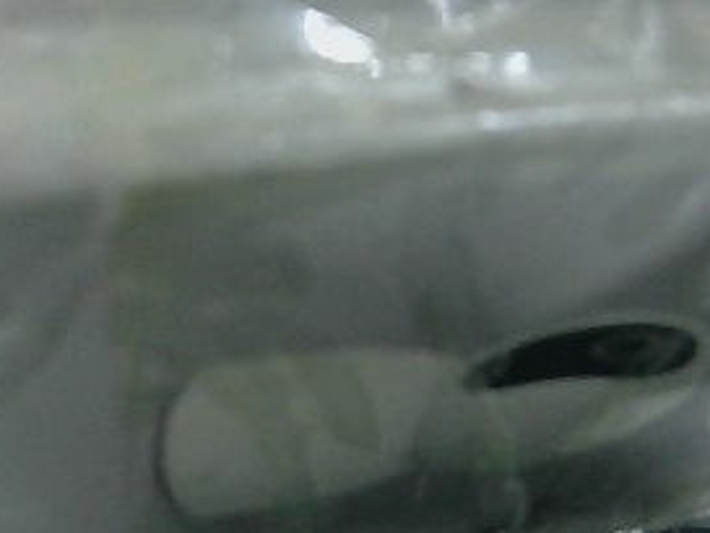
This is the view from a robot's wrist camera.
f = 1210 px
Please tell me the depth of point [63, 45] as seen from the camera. 14.6 cm.
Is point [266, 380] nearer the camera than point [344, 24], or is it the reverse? Point [344, 24].
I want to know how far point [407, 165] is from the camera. 15.0 cm.
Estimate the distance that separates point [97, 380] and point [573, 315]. 7.2 cm.
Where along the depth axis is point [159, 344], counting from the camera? 17.0 cm.
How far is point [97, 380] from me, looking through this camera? 17.4 cm.
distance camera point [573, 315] 18.5 cm.
